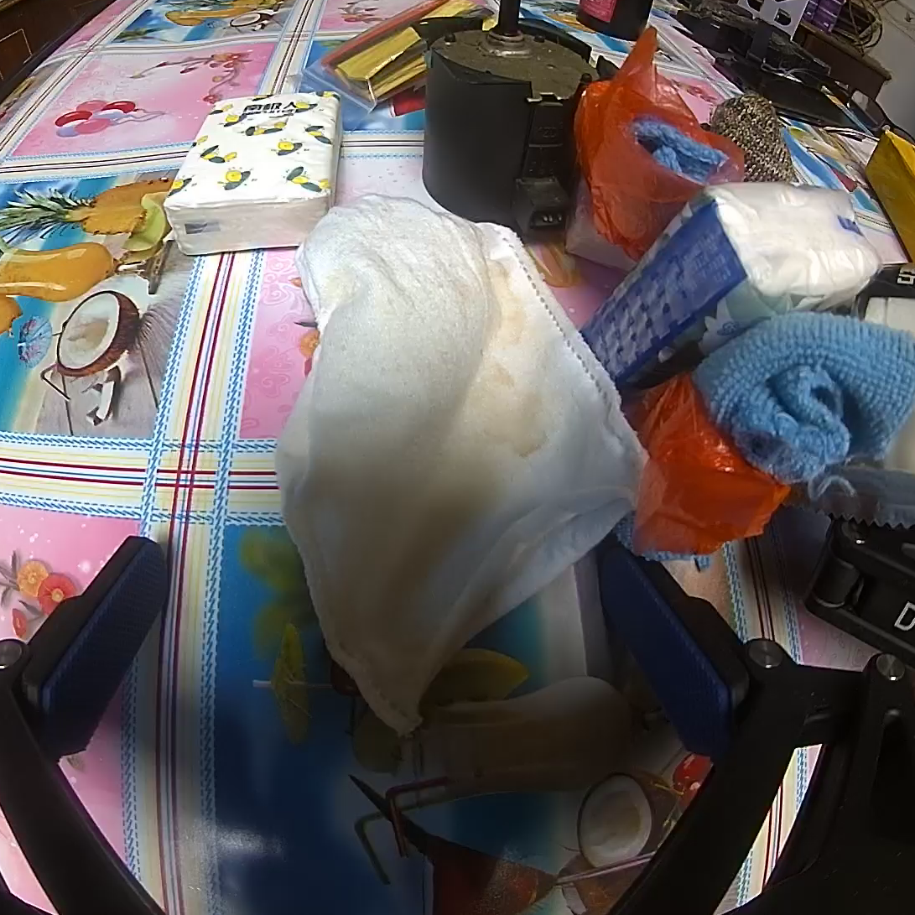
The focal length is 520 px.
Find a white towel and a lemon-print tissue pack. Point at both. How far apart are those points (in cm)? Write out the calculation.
White towel: at (439, 414), depth ≈ 10.9 cm
Lemon-print tissue pack: at (255, 170), depth ≈ 14.8 cm
Gap in the image plane ≈ 9.1 cm
Depth gap = 14.8 - 10.9 = 3.9 cm
Straight-line distance = √(gap in the image plane² + depth gap²) = √(9.1² + 3.9²) = 9.9 cm
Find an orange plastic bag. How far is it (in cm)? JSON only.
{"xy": [639, 153], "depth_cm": 10.2}
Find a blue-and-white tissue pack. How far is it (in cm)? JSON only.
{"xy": [748, 272], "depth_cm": 6.7}
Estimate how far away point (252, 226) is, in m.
0.15
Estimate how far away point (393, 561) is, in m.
0.10
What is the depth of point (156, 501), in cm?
11.9
